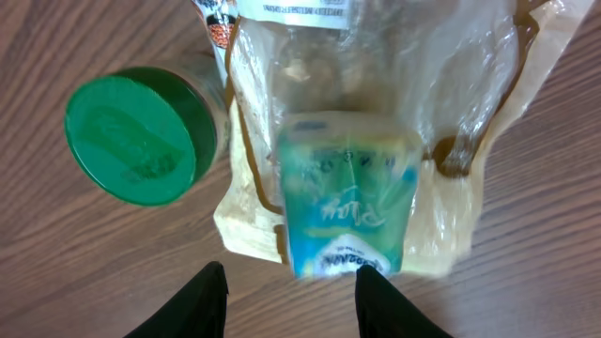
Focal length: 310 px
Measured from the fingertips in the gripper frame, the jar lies 67mm left, 34mm up and 58mm forward.
